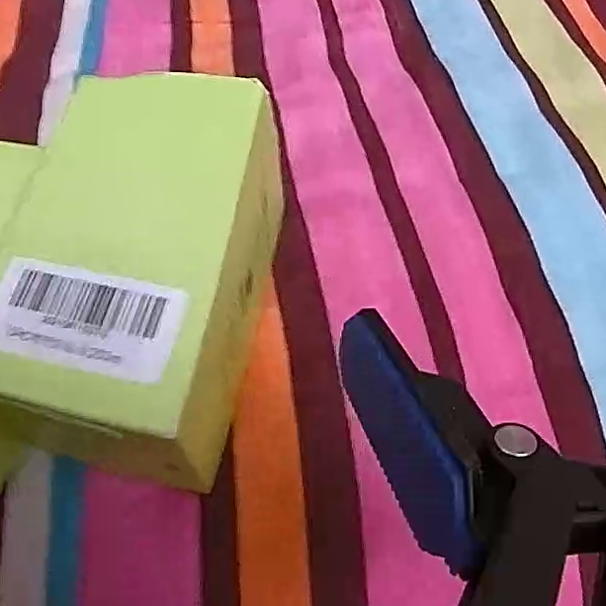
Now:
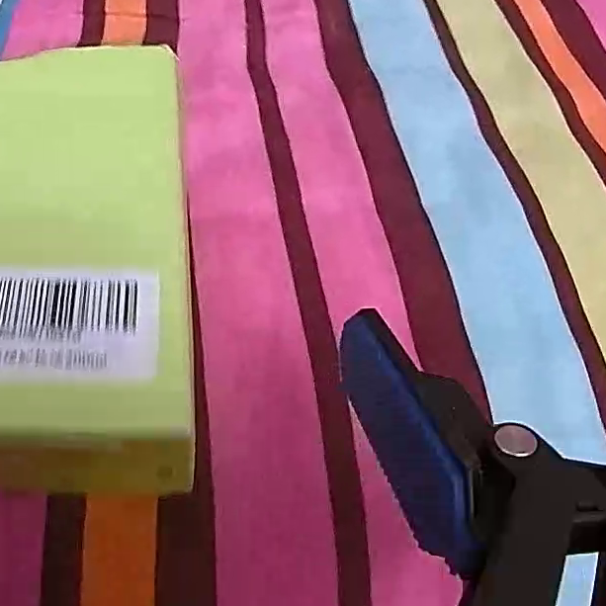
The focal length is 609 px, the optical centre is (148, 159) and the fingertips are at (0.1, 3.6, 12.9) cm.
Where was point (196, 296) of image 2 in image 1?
[312, 267]
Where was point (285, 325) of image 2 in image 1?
[395, 285]
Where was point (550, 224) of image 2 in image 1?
out of view
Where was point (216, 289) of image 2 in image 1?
[330, 258]
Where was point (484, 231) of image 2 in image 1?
[553, 194]
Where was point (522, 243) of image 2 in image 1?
[585, 202]
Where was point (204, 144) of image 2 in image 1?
[301, 132]
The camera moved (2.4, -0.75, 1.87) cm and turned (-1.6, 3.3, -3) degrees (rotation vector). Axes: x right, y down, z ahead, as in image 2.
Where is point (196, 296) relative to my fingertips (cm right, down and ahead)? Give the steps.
In image 1: (312, 267)
Lens distortion: too large to triangulate
Depth by eye ~ 15.2 cm
Right of the camera = (x - centre x) * depth / focal length = (196 - 148) * 15.2 / 609 = 1.2 cm
Down from the camera = (y - centre y) * depth / focal length = (296 - 159) * 15.2 / 609 = 3.4 cm
Offset = (right, down, depth) - fingertips = (1.2, 3.4, 15.2) - (0.1, 3.6, 12.9) = (1.1, -0.2, 2.3) cm
Between the fingers? no
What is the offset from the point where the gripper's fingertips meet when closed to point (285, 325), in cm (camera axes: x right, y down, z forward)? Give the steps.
In image 1: (395, 285)
Lens distortion: too large to triangulate
Depth by eye ~ 14.4 cm
Right of the camera ~ 3.4 cm
Down from the camera ~ 4.1 cm
Offset = (right, down, depth) - fingertips = (3.4, 4.1, 14.4) - (0.1, 3.6, 12.9) = (3.3, 0.5, 1.5) cm
Between the fingers? maybe
